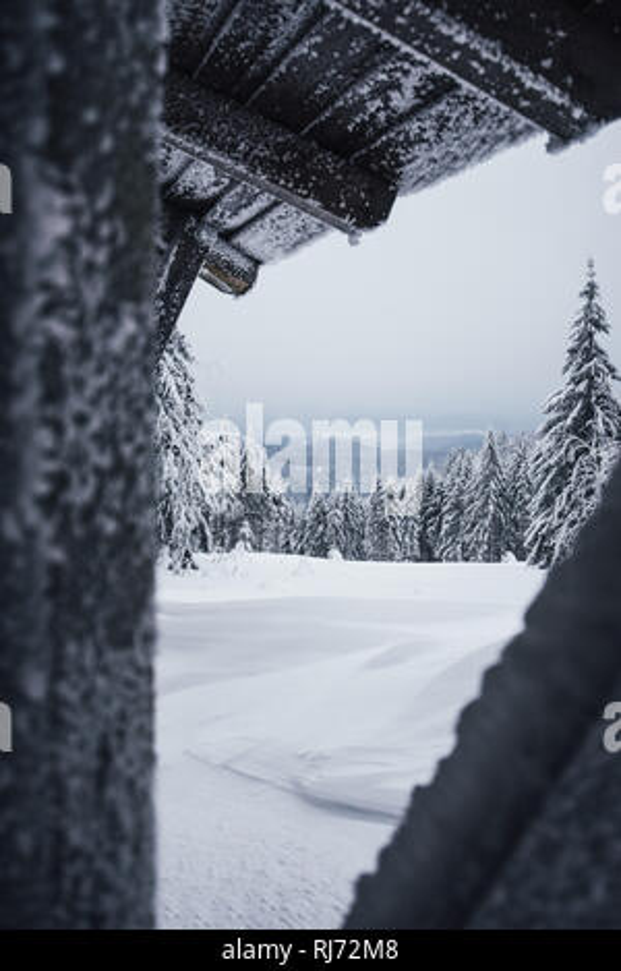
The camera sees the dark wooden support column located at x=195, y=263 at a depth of 329.2 centimeters.
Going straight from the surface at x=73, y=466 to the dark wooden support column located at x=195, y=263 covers 237.2 centimeters.
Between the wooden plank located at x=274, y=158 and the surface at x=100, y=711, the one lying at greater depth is the wooden plank located at x=274, y=158.
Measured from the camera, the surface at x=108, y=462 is 111.9 centimeters away.
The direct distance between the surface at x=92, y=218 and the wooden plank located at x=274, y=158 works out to 164.9 centimeters.
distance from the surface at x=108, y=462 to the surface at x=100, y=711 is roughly 35.4 centimeters
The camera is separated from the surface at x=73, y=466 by 110.0 centimeters.
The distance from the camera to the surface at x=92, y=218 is 109.3 centimeters.
